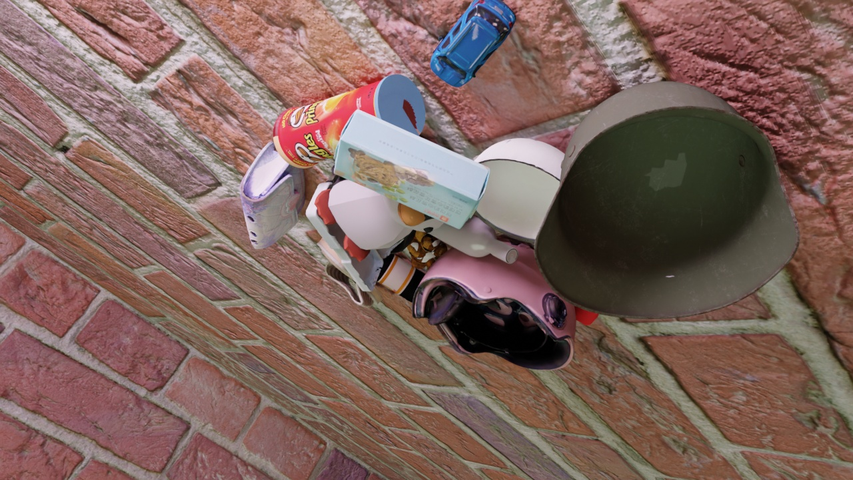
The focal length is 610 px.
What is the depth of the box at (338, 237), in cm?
95.2
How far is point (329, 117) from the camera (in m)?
0.760
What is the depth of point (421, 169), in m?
0.689
